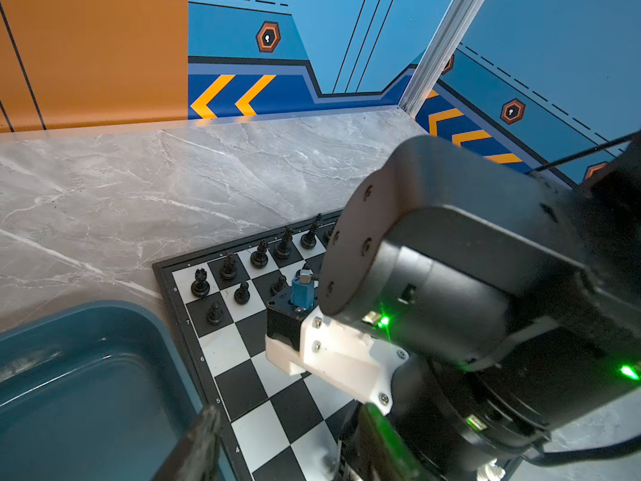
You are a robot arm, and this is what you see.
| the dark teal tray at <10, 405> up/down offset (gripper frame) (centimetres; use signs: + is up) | -10.8 |
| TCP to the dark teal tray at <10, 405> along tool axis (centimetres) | 9.1 |
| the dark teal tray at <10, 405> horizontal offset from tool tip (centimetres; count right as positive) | -20.4 |
